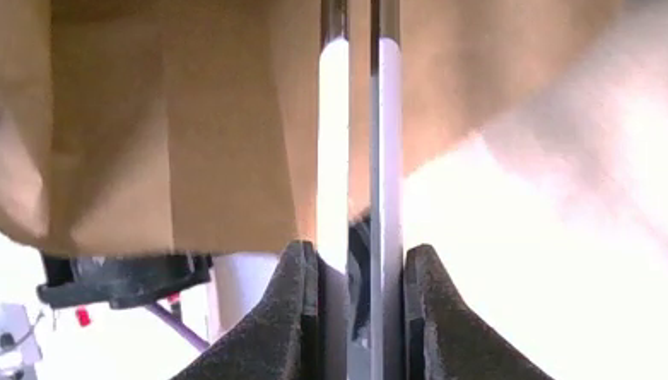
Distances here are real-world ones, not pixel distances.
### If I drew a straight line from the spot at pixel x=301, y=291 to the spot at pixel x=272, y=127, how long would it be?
approx. 10.3 centimeters

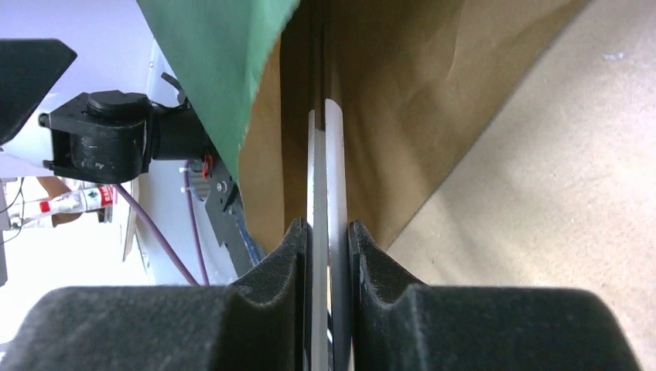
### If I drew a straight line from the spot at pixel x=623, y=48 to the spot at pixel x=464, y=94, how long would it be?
approx. 6.3 centimeters

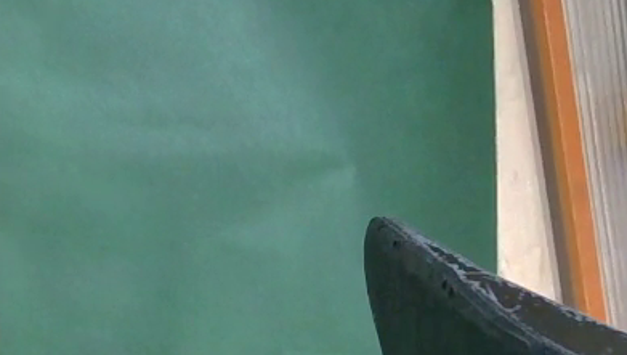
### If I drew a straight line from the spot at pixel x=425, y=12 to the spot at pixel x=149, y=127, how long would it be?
approx. 13.4 centimeters

